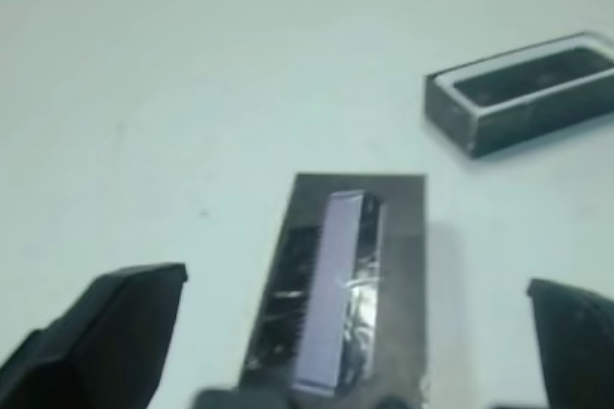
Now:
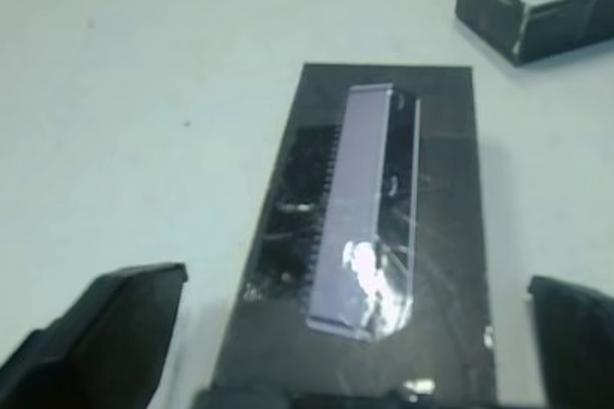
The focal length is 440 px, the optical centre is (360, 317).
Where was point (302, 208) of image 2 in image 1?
[292, 294]
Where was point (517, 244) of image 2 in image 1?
[465, 312]
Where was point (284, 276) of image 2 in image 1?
[277, 349]
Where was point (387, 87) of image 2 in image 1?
[360, 193]
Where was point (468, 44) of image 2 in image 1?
[431, 142]
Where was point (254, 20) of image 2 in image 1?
[258, 123]
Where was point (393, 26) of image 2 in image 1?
[372, 126]
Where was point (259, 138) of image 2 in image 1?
[261, 226]
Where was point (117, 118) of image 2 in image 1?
[146, 211]
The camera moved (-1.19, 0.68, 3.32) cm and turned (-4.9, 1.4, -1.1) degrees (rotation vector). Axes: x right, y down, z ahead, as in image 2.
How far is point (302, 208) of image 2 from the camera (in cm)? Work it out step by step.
Match in image 1: (292, 294)
Lens distortion: small
Corrected for the turn = (292, 294) rotated by (4.9, -1.4, 1.1) degrees = (281, 254)
Shift in y = 254 - 208 = 46 px
Pixels from centre = 254 - 317 = -63 px
Depth = (focal length · move down - pixels from centre · move ahead) / shift = (440 · 0.68 - (-63) · 3.32) / 46 = (299.2 - (-209.16)) / 46 = 508.36 / 46 = 11.1 cm
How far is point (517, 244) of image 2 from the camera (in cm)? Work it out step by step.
Match in image 1: (465, 312)
Lens distortion: small
Corrected for the turn = (465, 312) rotated by (4.9, -1.4, 1.1) degrees = (455, 276)
Shift in x = 455 - 517 = -62 px
Pixels from centre = 455 - 360 = 95 px
Depth = (focal length · move right - pixels from centre · move ahead) / shift = (440 · (-1.19) - 95 · 3.32) / (-62) = (-523.6 - 315.4) / (-62) = -839 / (-62) = 13.5 cm
